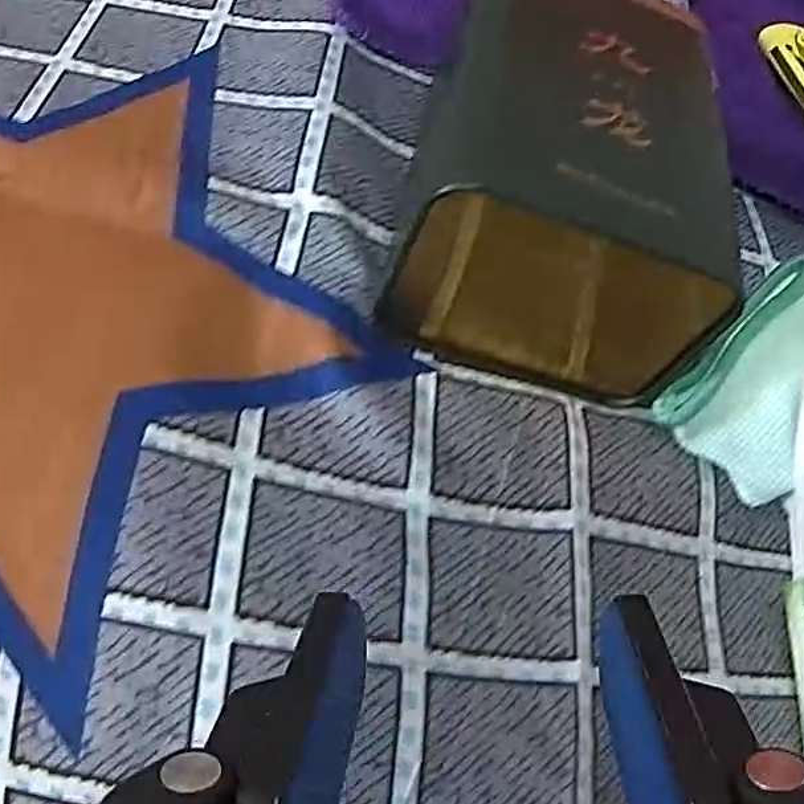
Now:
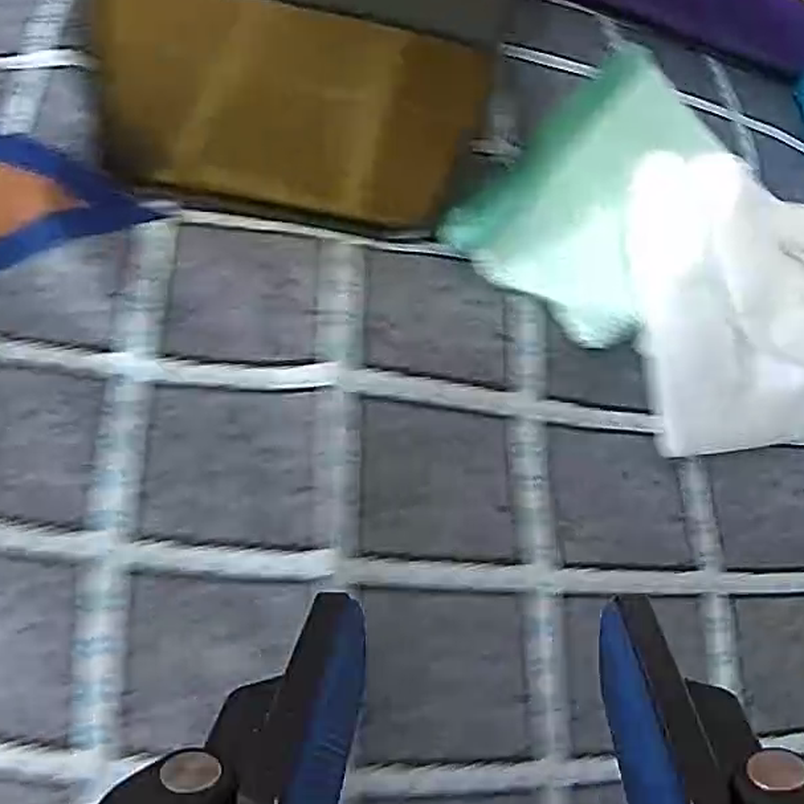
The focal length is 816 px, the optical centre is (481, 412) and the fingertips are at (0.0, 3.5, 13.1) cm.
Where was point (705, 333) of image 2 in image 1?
out of view
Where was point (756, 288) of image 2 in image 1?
out of view
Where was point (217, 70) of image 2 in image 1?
[494, 259]
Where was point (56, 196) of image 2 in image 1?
[337, 342]
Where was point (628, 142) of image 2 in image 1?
[792, 341]
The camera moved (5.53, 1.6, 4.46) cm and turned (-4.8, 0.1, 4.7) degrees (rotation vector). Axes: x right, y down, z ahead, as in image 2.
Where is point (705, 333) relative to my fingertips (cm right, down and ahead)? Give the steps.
In image 1: out of view, so can't triangulate
Estimated depth ~ 17.4 cm
Right of the camera = (x - centre x) * depth / focal length = (705 - 481) * 17.4 / 816 = 4.8 cm
Down from the camera = (y - centre y) * depth / focal length = (333 - 412) * 17.4 / 816 = -1.7 cm
From the fingertips = (right, down, depth) - fingertips = (4.8, -1.7, 17.4) - (0.0, 3.5, 13.1) = (4.8, -5.2, 4.3) cm
Between the fingers? no
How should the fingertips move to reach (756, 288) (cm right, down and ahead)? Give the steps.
In image 1: out of view, so can't triangulate
Estimated depth ~ 17.1 cm
Right of the camera ~ 6.1 cm
Down from the camera ~ -2.7 cm
From the fingertips = (right, down, depth) - fingertips = (6.1, -2.7, 17.1) - (0.0, 3.5, 13.1) = (6.1, -6.2, 4.0) cm
Between the fingers? no
